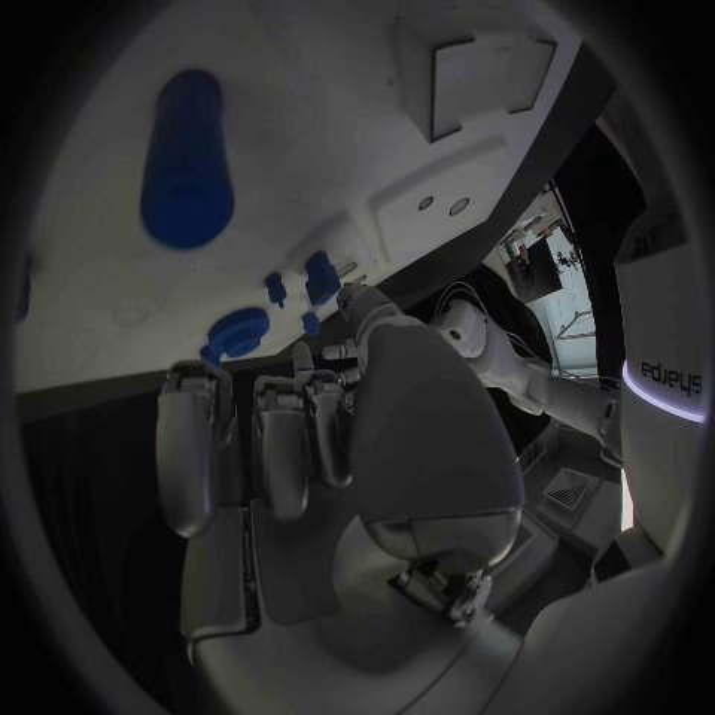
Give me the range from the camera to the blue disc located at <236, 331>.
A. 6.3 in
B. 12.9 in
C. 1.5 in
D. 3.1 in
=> A. 6.3 in
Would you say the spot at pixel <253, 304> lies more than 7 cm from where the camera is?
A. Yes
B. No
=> A. Yes
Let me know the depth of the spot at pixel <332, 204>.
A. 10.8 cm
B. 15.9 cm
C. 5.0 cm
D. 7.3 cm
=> A. 10.8 cm
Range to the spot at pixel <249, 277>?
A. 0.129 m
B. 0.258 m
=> A. 0.129 m
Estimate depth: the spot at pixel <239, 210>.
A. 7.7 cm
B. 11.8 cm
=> A. 7.7 cm
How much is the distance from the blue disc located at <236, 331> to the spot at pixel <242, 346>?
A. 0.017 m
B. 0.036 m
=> A. 0.017 m
